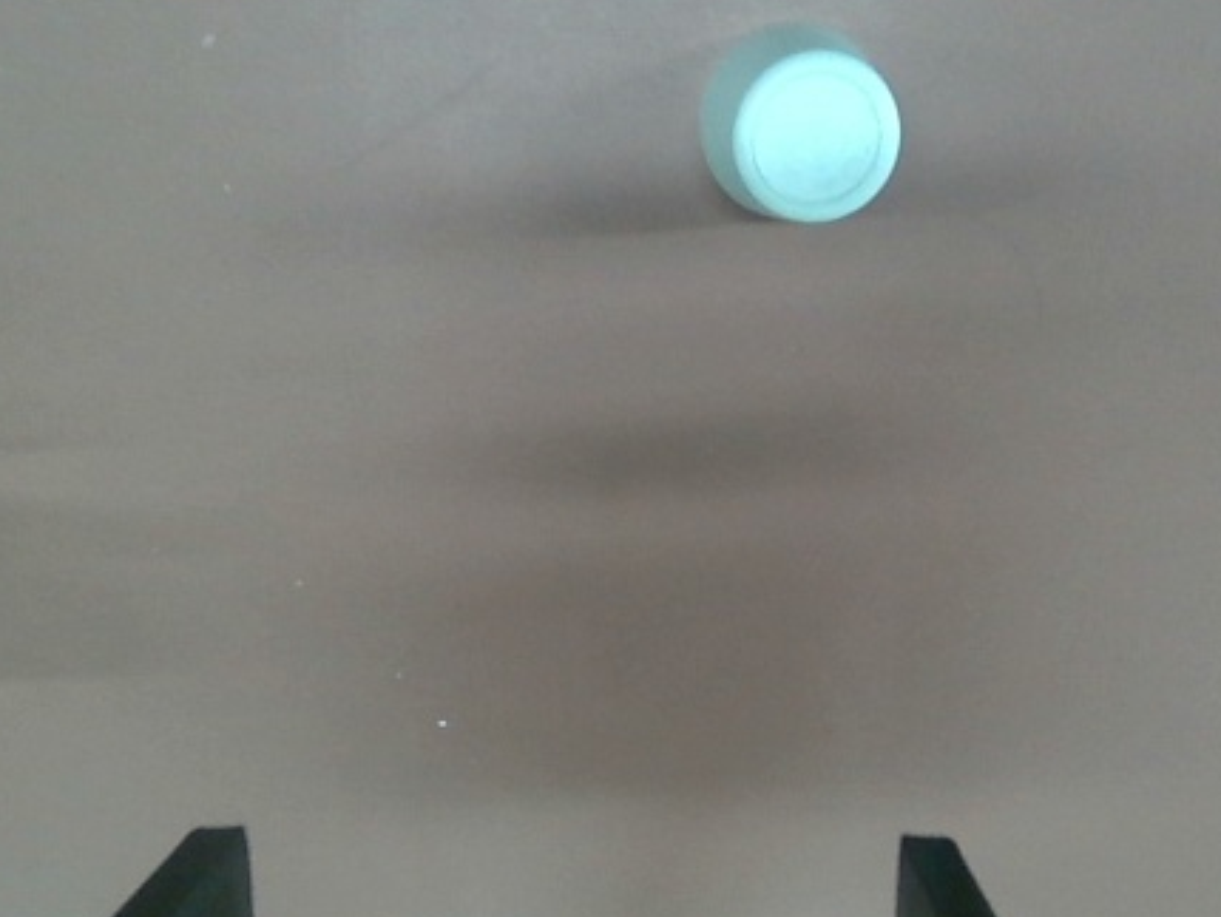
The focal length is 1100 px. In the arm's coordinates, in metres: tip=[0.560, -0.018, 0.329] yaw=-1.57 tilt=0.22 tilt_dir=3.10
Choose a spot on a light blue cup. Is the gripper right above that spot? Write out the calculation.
Light blue cup: pixel (799, 114)
Where the gripper would land: (629, 344)
Error right in the image ≈ 0.060 m
Error up in the image ≈ 0.097 m
Image right, in the arm's axes = (cos(yaw), sin(yaw)) = (cos(-1.57), sin(-1.57)) = (0.001, -1.000)
Image up, in the arm's axes = (-sin(yaw), cos(yaw)) = (1.000, 0.001)
Move = error right * image right + error up * image up = 0.060 * (0.001, -1.000) + 0.097 * (1.000, 0.001) = (0.097, -0.060) m
New position = tip + move = (0.560, -0.018) + (0.097, -0.060) = (0.657, -0.078) m
Distance to move = sqrt(0.097^2 + (-0.060)^2) = 0.114 m
Lined up (within 0.02 m)? 0.114 >= 0.02, so no
